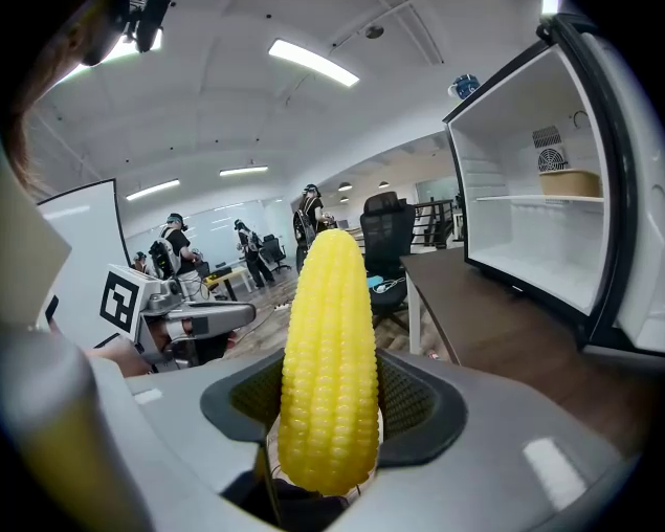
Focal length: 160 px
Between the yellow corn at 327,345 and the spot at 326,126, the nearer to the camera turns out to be the yellow corn at 327,345.
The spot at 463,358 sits 0.19 metres from the camera.
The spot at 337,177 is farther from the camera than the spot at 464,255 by 3.33 metres.
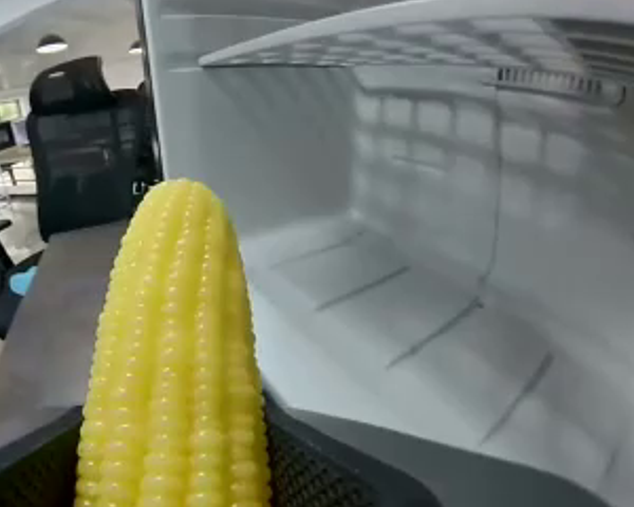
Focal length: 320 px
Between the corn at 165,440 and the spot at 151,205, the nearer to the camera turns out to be the corn at 165,440.
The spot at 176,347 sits 0.08 metres from the camera.
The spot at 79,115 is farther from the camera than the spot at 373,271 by 0.50 metres.
